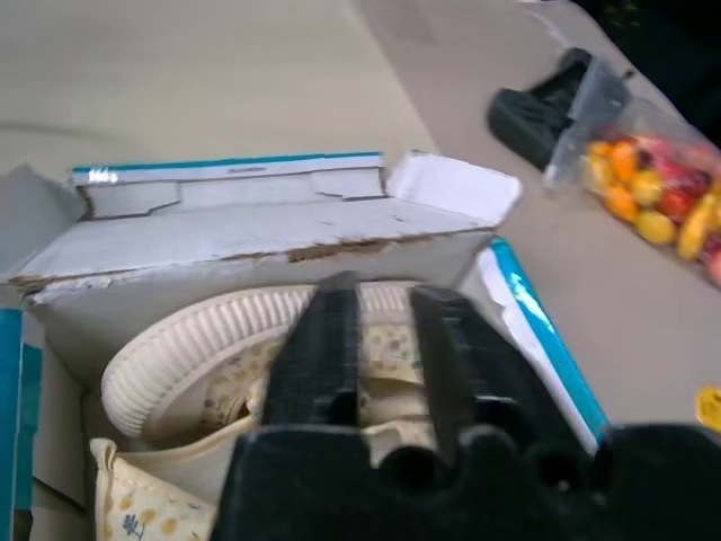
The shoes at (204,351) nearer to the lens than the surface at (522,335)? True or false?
true

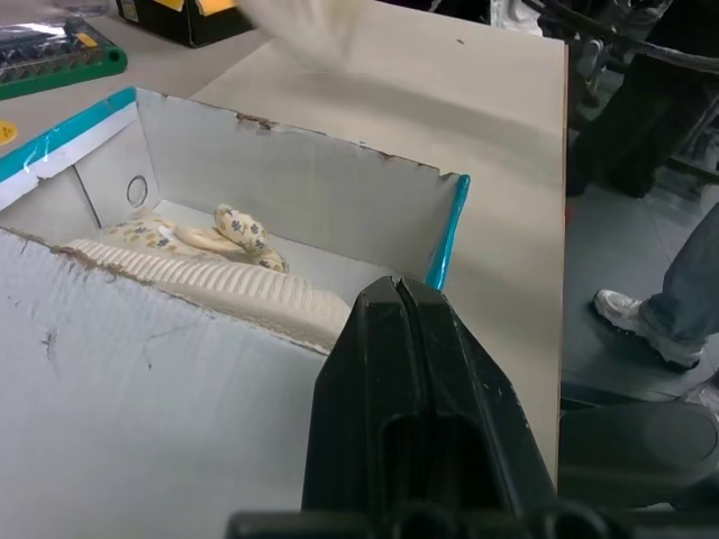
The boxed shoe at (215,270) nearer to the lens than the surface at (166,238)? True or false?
true

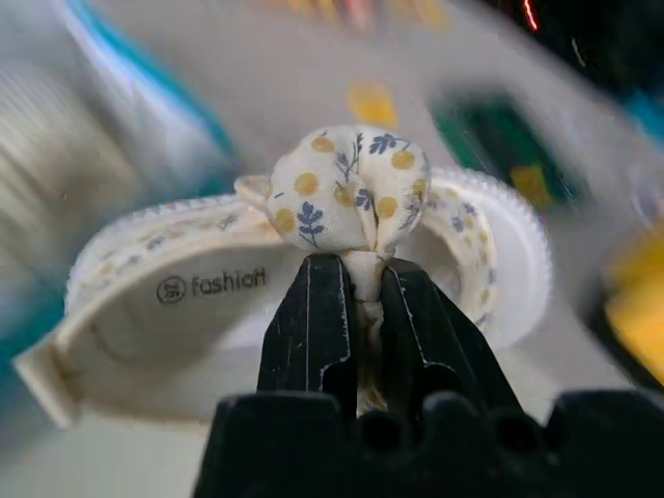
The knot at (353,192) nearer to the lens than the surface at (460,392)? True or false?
false

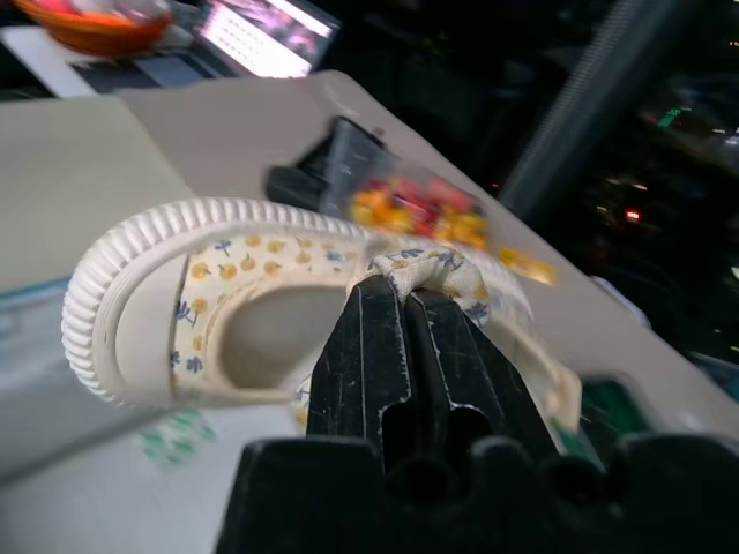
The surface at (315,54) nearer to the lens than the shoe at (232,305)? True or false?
false

